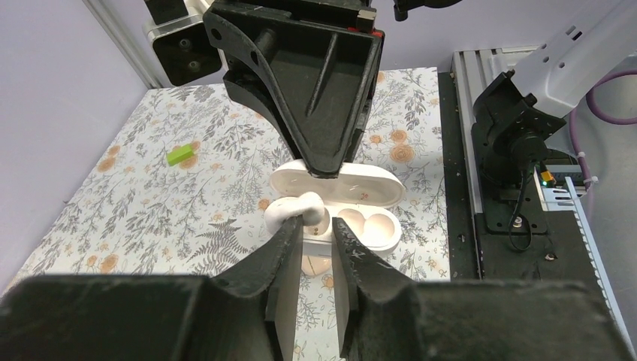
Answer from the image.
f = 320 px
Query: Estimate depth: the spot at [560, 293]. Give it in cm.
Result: 3.3
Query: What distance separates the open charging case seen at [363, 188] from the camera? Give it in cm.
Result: 15.5
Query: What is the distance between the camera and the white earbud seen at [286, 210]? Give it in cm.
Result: 14.8
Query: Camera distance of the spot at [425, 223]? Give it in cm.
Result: 45.1
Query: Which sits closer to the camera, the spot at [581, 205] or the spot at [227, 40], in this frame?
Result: spot at [227, 40]
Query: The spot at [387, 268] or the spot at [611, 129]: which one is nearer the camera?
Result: spot at [387, 268]
